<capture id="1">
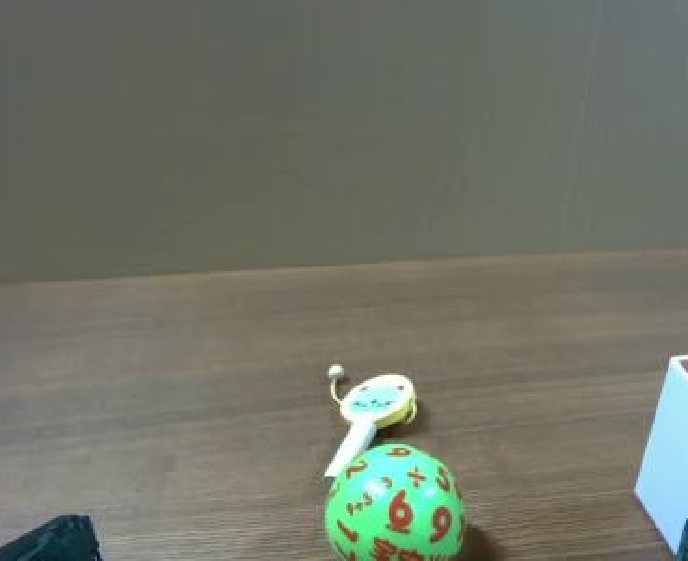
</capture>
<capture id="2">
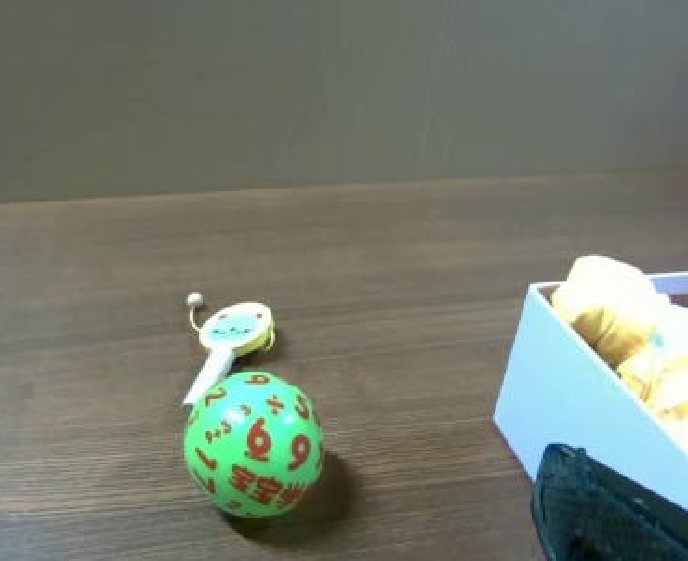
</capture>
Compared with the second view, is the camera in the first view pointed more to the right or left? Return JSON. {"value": "left"}
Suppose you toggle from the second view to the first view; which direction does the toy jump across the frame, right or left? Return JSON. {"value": "right"}
